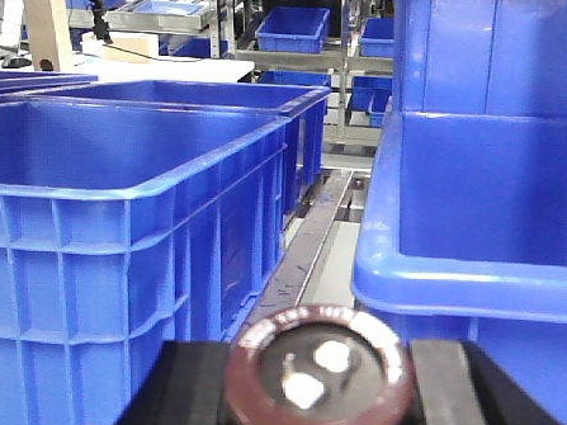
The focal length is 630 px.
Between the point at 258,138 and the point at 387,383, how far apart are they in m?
0.437

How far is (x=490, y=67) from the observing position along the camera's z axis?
63.1 centimetres

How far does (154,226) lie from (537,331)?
198 millimetres

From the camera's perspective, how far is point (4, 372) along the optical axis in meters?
0.346

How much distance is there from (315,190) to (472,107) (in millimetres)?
431

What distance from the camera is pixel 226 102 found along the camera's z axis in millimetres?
1055

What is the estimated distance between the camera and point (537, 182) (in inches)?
24.82

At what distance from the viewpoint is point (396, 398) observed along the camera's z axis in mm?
92

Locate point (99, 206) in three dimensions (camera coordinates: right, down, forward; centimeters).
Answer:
(-8.8, -0.3, 30.8)

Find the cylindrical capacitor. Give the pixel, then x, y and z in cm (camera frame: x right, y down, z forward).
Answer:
[317, 395], at (0.5, 2.7, 9.3)

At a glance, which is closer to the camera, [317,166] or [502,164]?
[502,164]

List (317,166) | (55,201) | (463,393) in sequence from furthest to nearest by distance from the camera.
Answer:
1. (317,166)
2. (55,201)
3. (463,393)

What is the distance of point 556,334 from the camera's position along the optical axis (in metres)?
0.223

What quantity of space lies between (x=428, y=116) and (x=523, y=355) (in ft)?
1.457

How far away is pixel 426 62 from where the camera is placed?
0.647 m

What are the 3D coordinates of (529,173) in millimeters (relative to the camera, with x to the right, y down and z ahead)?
(250, -40, 630)

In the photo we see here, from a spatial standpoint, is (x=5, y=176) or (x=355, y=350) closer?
(x=355, y=350)

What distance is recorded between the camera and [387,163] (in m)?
0.399
